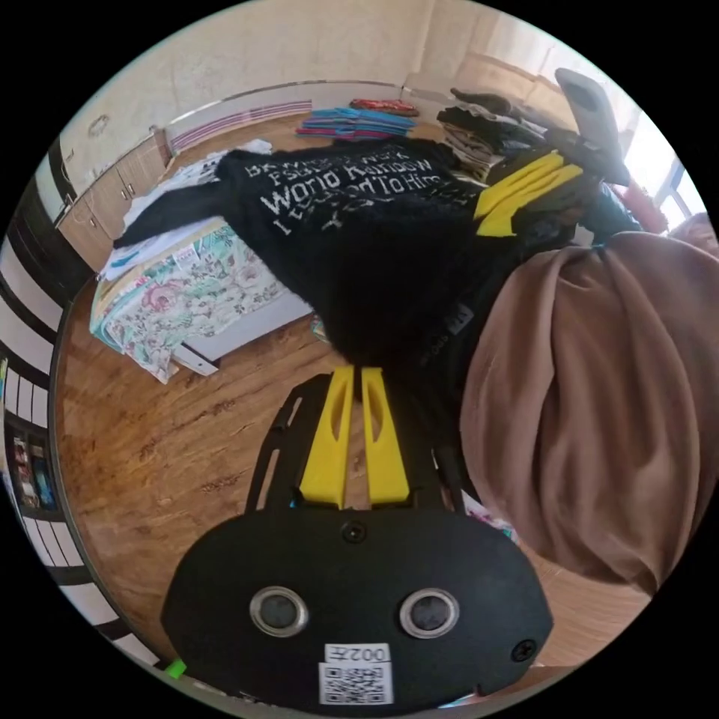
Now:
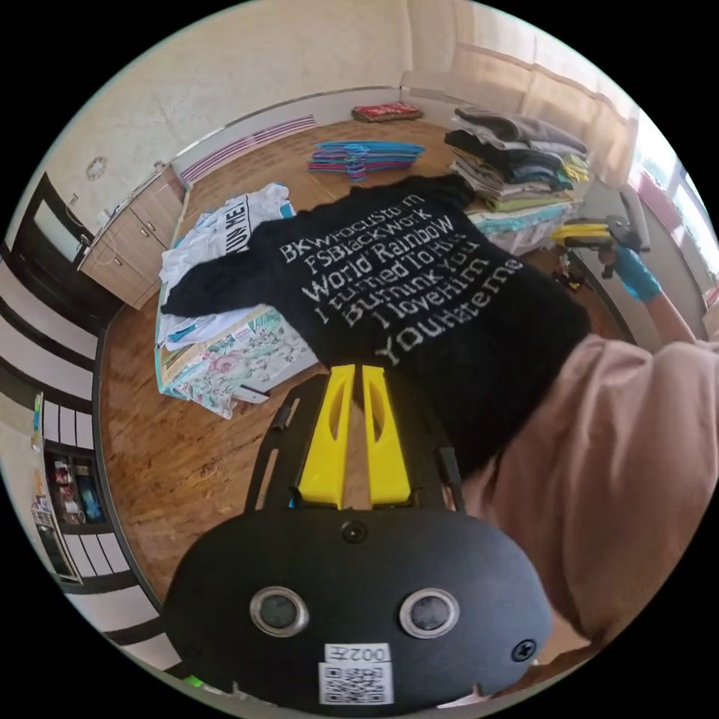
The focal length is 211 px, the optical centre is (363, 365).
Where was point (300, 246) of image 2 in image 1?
[266, 166]
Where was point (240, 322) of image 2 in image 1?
[184, 240]
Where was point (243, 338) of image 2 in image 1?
[184, 263]
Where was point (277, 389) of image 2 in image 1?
[229, 359]
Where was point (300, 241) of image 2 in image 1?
[267, 163]
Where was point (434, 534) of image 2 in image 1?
on the gripper
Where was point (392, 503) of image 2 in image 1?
on the gripper
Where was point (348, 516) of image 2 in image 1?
on the gripper
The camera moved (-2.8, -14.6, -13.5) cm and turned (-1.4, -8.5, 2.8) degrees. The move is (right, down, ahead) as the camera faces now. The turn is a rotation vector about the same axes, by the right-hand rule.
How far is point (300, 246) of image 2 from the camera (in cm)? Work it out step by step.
In image 1: (266, 166)
Lens distortion: too large to triangulate
Depth by eye ≈ 47.7 cm
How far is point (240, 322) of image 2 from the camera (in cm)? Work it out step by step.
In image 1: (184, 240)
Lens distortion: too large to triangulate
Depth by eye ≈ 49.2 cm
